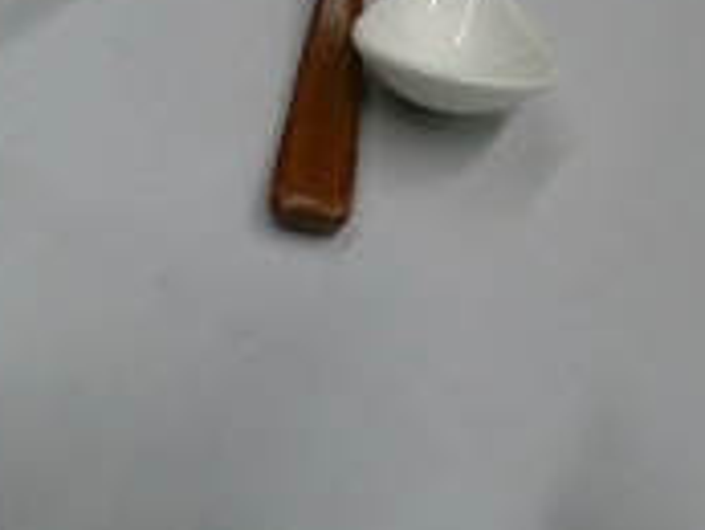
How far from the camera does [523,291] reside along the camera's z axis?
16.7cm

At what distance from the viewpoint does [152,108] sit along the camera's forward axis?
18.7 centimetres

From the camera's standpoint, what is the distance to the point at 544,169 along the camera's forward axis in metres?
0.191

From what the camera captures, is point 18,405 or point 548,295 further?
point 548,295

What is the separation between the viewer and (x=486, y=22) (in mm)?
205

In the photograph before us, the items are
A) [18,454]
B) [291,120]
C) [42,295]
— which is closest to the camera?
[18,454]

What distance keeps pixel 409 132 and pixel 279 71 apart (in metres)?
0.033

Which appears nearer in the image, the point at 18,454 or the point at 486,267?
the point at 18,454

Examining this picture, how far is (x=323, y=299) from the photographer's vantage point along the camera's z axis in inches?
6.28

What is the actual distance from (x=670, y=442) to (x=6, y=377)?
11.0cm

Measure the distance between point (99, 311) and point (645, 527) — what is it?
96 millimetres

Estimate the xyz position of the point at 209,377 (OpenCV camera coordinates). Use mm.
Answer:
(-24, 19, 145)

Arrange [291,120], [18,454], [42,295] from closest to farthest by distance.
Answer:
[18,454], [42,295], [291,120]

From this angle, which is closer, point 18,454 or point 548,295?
point 18,454

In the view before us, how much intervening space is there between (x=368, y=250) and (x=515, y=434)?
0.045 metres

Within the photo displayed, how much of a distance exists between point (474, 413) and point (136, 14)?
0.407ft

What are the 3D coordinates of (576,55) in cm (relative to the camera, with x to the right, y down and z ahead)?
(5.4, -5.0, 22.0)

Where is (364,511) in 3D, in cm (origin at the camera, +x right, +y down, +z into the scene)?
(0.2, 3.8, 13.3)

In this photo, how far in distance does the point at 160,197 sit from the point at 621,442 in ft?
0.311

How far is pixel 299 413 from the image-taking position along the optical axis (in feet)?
0.468

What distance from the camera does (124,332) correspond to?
148mm

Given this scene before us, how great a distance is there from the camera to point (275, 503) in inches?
5.18

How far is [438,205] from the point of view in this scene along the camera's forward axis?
0.179 metres
